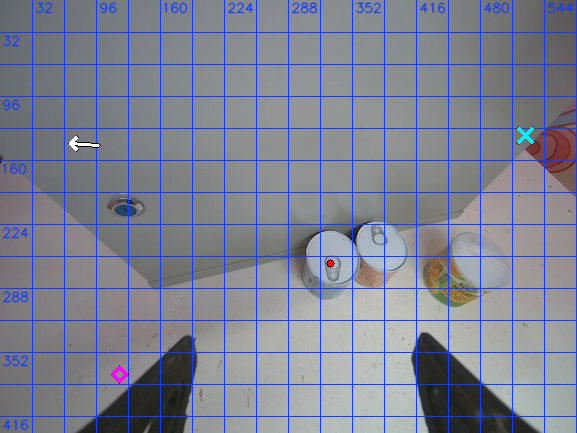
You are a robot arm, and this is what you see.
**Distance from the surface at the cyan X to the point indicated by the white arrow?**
18.4 in.

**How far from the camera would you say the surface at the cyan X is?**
11.4 in.

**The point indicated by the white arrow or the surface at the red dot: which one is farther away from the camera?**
The surface at the red dot.

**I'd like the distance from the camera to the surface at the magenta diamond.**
12.1 in.

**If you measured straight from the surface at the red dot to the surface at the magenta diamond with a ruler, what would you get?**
11.3 in.

